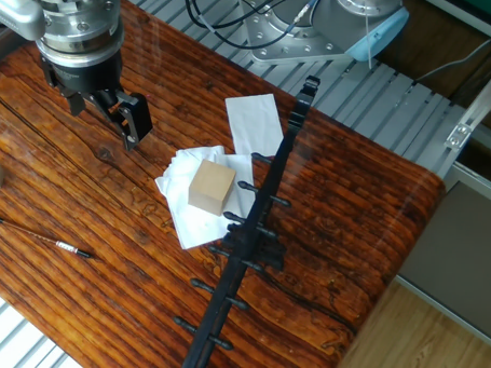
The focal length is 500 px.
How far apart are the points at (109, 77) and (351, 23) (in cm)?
50.8
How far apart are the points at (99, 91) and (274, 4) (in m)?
0.572
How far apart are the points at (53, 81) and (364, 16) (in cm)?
52.6
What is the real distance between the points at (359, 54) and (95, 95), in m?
0.532
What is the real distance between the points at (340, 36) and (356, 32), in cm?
3.5
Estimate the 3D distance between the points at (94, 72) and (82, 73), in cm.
1.2
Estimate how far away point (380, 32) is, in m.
0.844
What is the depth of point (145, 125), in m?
0.583
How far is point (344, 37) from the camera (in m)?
0.887
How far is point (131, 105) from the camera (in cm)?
53.9
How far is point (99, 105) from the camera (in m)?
0.563
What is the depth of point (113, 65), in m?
0.523
